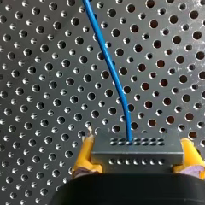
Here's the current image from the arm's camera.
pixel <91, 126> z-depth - 0.289 m
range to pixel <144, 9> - 0.261 m
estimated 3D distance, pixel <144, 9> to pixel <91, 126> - 0.135 m
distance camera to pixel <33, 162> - 0.312 m
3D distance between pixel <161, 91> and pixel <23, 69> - 0.155 m
